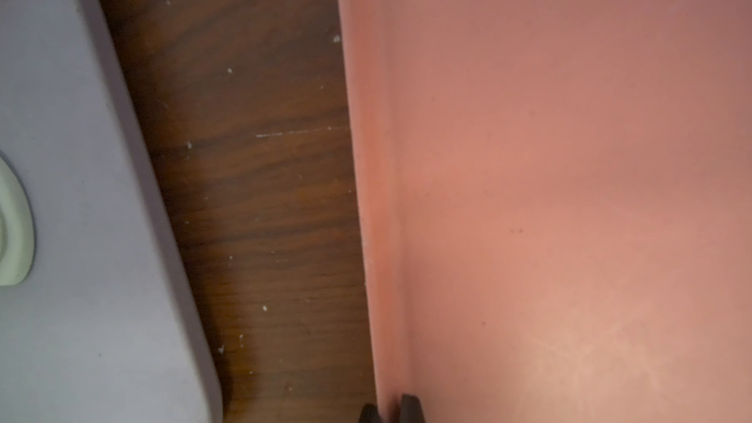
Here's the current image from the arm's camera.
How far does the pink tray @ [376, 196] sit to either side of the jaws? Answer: right by 0.1 centimetres
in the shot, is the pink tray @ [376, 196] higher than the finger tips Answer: yes
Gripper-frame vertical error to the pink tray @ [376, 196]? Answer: up by 5.9 centimetres
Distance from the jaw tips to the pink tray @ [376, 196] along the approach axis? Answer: roughly 2.0 centimetres
